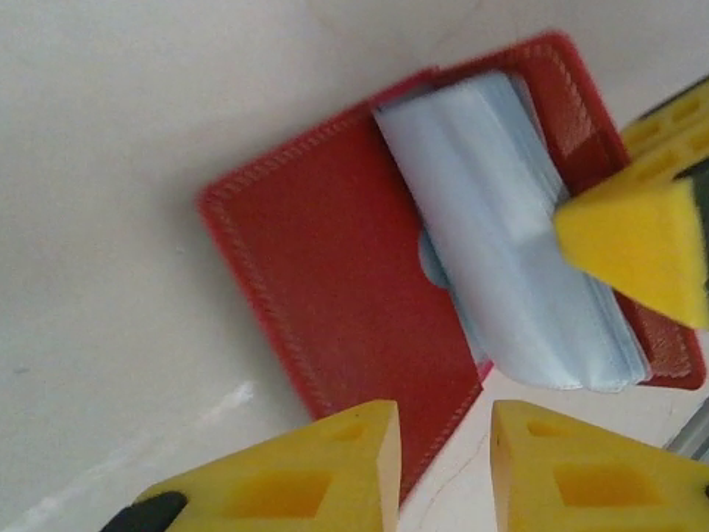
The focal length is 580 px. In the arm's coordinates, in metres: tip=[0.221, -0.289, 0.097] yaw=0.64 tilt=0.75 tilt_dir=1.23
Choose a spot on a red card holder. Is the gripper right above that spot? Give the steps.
Red card holder: pixel (315, 225)
Where the gripper would land: (275, 335)
Gap right in the picture ≈ 0.014 m
Gap up in the picture ≈ 0.028 m
Picture right, in the arm's axes = (cos(yaw), sin(yaw)) = (cos(0.64), sin(0.64)) = (0.802, 0.597)
Picture up, in the arm's axes = (-sin(yaw), cos(yaw)) = (-0.597, 0.802)
Move = gap right · picture right + gap up · picture up = 0.014 · (0.802, 0.597) + 0.028 · (-0.597, 0.802) = (-0.005, 0.031) m
Goal = tip + move = (0.221, -0.289) + (-0.005, 0.031) = (0.216, -0.258) m
Length of the move = √((-0.005)² + 0.031²) = 0.031 m
Lined up (within 0.02 m)? 0.031 ≥ 0.02, so no
